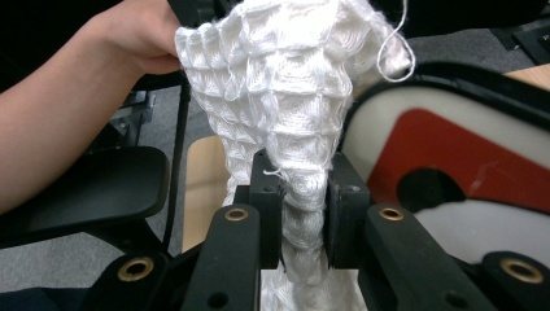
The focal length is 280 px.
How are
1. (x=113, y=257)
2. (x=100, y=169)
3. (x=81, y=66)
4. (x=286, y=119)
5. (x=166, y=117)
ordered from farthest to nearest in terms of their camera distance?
1. (x=166, y=117)
2. (x=113, y=257)
3. (x=100, y=169)
4. (x=81, y=66)
5. (x=286, y=119)

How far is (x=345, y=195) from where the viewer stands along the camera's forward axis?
78mm

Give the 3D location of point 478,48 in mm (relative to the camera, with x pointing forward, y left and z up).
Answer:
(1233, -906, 476)

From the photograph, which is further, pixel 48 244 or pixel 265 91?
pixel 48 244

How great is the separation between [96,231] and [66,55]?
23.0 centimetres

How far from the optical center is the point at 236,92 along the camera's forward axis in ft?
0.323

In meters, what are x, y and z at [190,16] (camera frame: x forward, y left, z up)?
(0.165, 0.049, 0.083)

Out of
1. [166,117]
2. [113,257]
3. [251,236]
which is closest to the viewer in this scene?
[251,236]

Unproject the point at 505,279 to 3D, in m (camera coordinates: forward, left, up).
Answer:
(0.054, -0.045, -0.024)

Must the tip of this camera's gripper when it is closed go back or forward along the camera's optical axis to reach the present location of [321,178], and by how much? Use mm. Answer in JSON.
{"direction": "back", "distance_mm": 25}

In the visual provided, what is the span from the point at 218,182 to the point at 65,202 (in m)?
0.178

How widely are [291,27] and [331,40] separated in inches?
0.47

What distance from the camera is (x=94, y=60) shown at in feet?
0.776

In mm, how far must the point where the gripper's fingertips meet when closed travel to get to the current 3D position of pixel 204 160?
335

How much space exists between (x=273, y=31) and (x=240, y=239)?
0.058m

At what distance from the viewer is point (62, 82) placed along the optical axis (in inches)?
9.59

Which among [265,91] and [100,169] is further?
[100,169]

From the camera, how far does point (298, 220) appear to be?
0.089m

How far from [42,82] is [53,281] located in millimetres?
1182

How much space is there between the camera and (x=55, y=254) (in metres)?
1.141

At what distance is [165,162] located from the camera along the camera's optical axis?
1.042ft

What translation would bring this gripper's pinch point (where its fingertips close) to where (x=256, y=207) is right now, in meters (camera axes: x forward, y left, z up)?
(-0.033, 0.014, -0.006)

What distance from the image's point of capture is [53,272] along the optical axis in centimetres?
109.5

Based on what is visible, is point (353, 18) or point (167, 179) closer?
point (353, 18)

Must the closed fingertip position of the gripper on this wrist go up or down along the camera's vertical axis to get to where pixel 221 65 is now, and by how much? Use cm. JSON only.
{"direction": "up", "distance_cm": 4.0}

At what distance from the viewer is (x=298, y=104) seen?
8.4 centimetres
